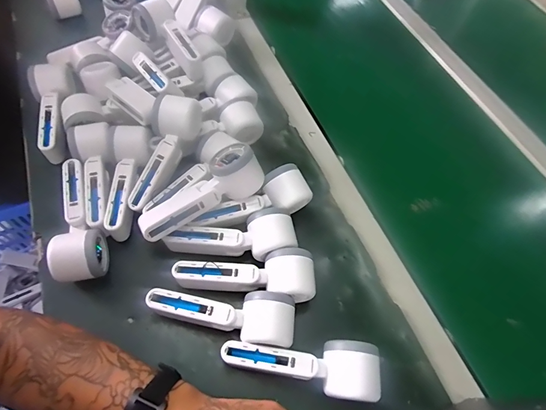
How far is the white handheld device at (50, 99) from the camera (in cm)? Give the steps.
Edge pixels: (46, 63), (61, 163)
Real size ≈ 15.2 cm
Size in pixels = √((61 − 46)² + (163 − 63)²) = 101 px
Focal length ≈ 360 px
Distance from the camera = focal length × real size / size in pixels = 360 × 15.2 / 101 = 54.2 cm
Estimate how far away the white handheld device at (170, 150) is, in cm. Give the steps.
Edge pixels: (171, 94), (140, 211)
Real size ≈ 16.4 cm
Size in pixels = √((171 − 140)² + (211 − 94)²) = 121 px
Distance from the camera = focal length × real size / size in pixels = 360 × 16.4 / 121 = 48.8 cm
